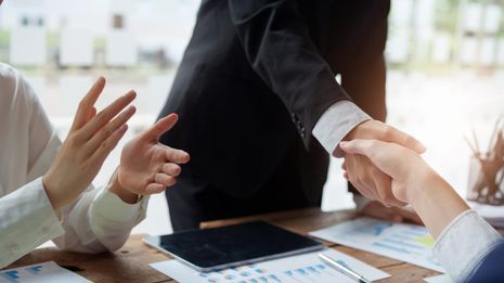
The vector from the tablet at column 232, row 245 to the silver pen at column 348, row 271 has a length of 0.20 metres.
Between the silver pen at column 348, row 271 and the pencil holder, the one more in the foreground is the silver pen.
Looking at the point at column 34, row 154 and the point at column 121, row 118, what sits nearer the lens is the point at column 121, row 118.
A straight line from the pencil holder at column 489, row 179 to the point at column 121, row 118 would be 0.85 metres long.
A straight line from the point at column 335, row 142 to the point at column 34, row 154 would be 0.47 metres long.
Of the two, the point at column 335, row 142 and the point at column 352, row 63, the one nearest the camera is the point at column 335, row 142.
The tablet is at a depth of 1.49 metres.
